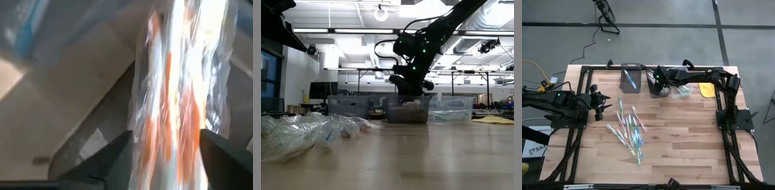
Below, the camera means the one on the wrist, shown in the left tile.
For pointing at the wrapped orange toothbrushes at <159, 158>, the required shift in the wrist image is down.
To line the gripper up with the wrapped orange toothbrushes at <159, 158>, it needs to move 0.5 cm to the left.
